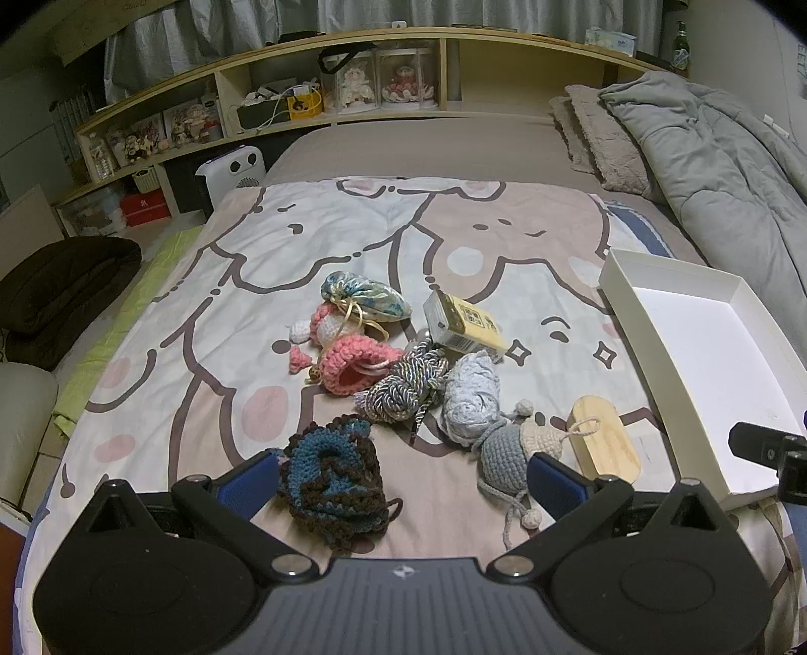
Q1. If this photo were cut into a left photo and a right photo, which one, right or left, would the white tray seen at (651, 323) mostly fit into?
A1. right

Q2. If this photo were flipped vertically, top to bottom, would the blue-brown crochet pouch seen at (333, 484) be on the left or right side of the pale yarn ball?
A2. left

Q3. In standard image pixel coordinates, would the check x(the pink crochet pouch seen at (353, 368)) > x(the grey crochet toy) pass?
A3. no

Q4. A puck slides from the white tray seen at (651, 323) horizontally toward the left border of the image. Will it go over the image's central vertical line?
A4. yes

